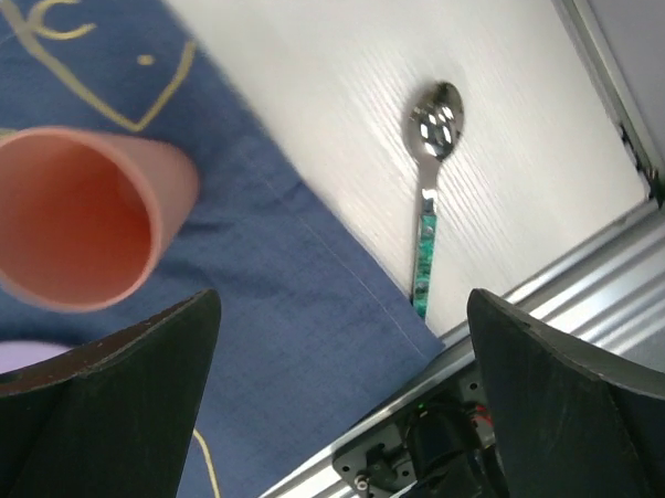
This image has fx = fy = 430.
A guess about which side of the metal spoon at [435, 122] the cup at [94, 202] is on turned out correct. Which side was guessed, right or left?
Left
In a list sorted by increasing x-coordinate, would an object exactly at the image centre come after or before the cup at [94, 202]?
After
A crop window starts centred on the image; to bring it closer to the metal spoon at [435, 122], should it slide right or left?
Right
